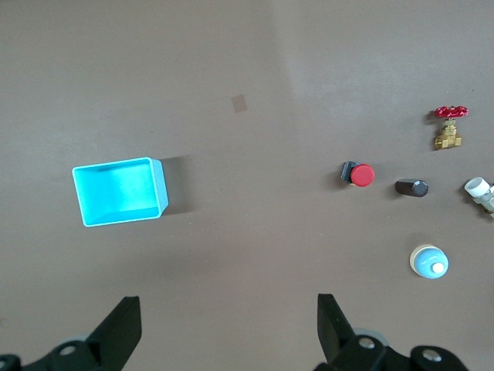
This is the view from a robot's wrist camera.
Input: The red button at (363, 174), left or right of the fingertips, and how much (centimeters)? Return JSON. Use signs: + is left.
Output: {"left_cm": -20.0}
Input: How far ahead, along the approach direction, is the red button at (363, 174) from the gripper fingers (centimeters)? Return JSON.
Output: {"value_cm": 34.3}
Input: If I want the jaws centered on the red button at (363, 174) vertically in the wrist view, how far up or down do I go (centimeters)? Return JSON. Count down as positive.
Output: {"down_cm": -5.7}
